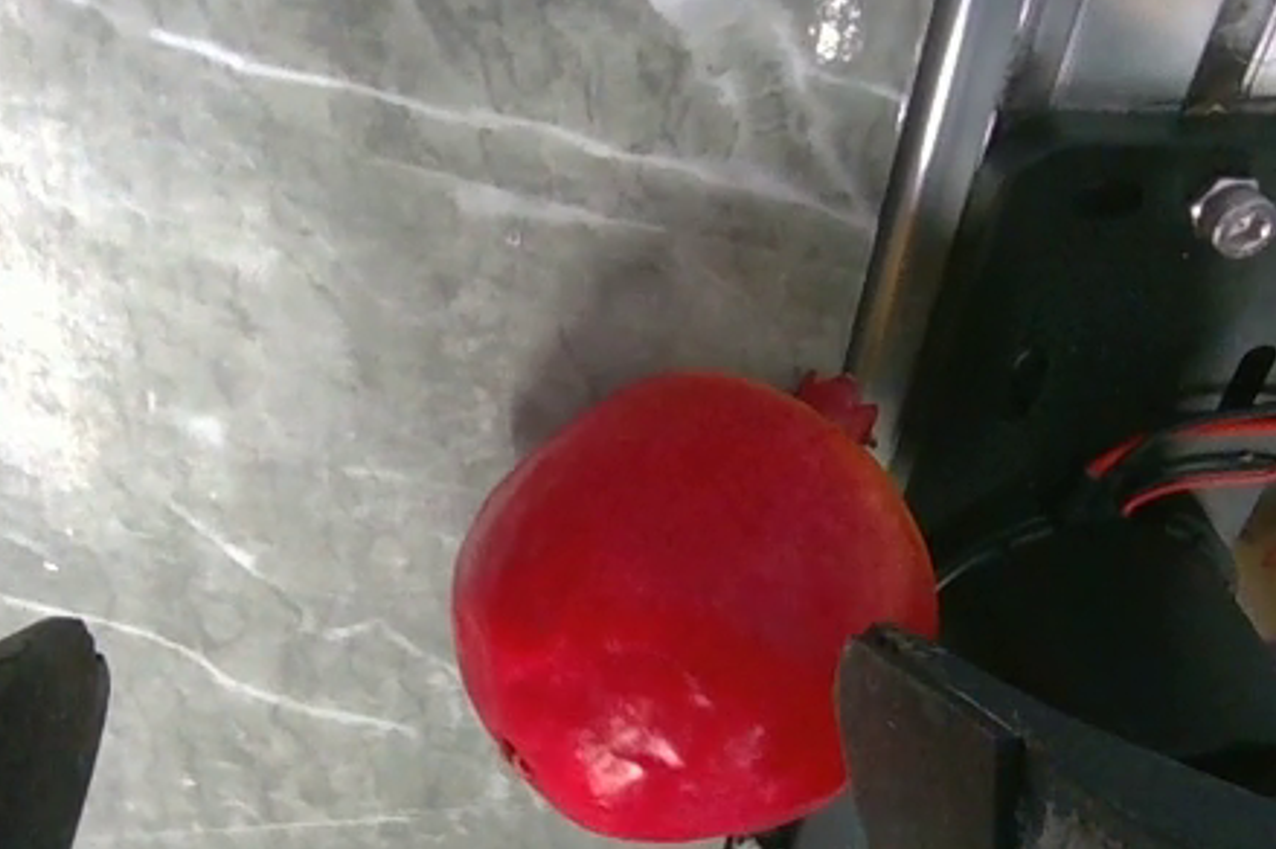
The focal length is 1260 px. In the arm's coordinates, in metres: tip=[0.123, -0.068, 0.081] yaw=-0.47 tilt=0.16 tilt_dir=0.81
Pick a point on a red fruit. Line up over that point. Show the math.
Red fruit: at (693, 545)
Spot straight below the gripper: (459, 292)
Offset right in the image ~ 0.030 m
Offset up in the image ~ -0.007 m
Image right, in the arm's axes = (cos(yaw), sin(yaw)) = (cos(-0.47), sin(-0.47)) = (0.892, -0.453)
Image up, in the arm's axes = (-sin(yaw), cos(yaw)) = (0.453, 0.892)
Move = offset right * image right + offset up * image up = 0.030 * (0.892, -0.453) + (-0.007) * (0.453, 0.892) = (0.024, -0.020) m
Target = tip + move = (0.123, -0.068) + (0.024, -0.020) = (0.147, -0.088) m
Distance to move = sqrt(0.024**2 + (-0.020)**2) = 0.031 m
Lined up before the move (within 0.02 m)? 0.031 >= 0.02, so no
